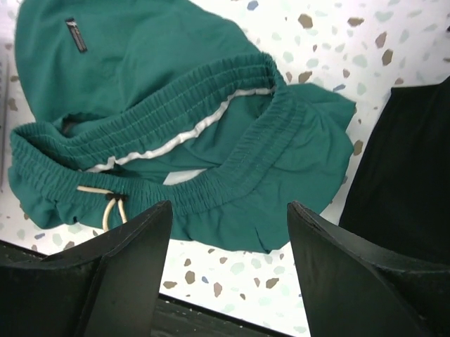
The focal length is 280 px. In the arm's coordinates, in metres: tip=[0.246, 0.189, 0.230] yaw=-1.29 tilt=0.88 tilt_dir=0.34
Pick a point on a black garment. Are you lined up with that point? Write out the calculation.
Black garment: pixel (397, 205)
Going straight down, the gripper lands at: (240, 189)
Gap right in the image: about 0.178 m
Gap up in the image: about -0.020 m
Image right, in the arm's axes = (cos(yaw), sin(yaw)) = (cos(-1.29), sin(-1.29)) = (0.277, -0.961)
Image up, in the arm's axes = (-sin(yaw), cos(yaw)) = (0.961, 0.277)
Move = gap right * image right + gap up * image up = 0.178 * (0.277, -0.961) + (-0.020) * (0.961, 0.277) = (0.030, -0.177) m
Target = tip + move = (0.246, 0.189) + (0.030, -0.177) = (0.276, 0.012) m
Length of the move = sqrt(0.030^2 + (-0.177)^2) = 0.180 m
Lined up (within 0.02 m)? 0.180 >= 0.02, so no
